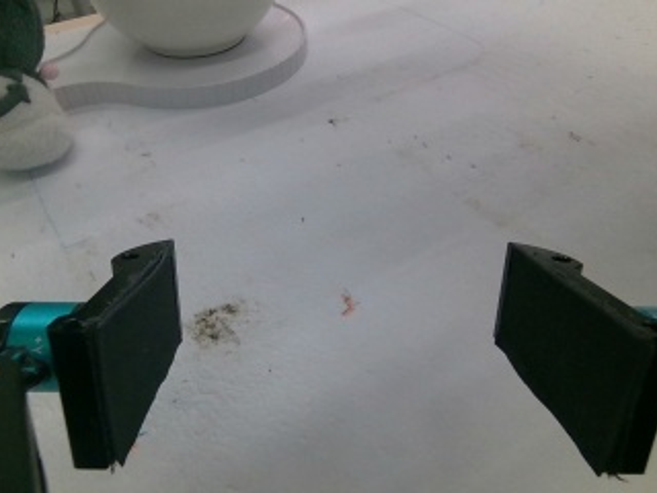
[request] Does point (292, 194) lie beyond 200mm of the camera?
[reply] yes
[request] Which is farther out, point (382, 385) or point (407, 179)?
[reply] Looks like point (407, 179).
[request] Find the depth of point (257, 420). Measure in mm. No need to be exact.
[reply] Point (257, 420) sits about 155mm away.
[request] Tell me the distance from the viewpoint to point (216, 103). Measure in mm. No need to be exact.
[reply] 303mm or so.
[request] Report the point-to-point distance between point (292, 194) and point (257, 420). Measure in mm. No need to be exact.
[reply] That's roughly 125mm.
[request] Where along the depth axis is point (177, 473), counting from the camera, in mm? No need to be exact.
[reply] 141mm or so.
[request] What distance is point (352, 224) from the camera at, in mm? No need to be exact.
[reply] 227mm.
